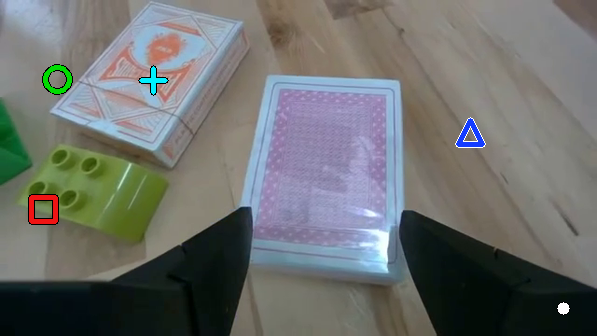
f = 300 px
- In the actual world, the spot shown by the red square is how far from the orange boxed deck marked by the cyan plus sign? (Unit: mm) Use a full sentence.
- A straight line from the spot shown by the red square to the orange boxed deck marked by the cyan plus sign would be 78 millimeters long.
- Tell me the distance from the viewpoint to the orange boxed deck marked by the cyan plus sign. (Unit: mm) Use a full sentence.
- From the viewpoint of this photo, the orange boxed deck marked by the cyan plus sign is 158 millimeters away.
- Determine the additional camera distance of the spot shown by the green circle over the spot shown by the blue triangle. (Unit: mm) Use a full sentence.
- The spot shown by the green circle is more remote from the camera than the spot shown by the blue triangle by 38 millimeters.
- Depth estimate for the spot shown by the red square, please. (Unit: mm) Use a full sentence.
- As far as I can tell, the spot shown by the red square is 129 millimeters from the camera.
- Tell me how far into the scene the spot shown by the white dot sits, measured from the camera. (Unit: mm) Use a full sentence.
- From where the picture was taken, the spot shown by the white dot is about 48 millimeters away.
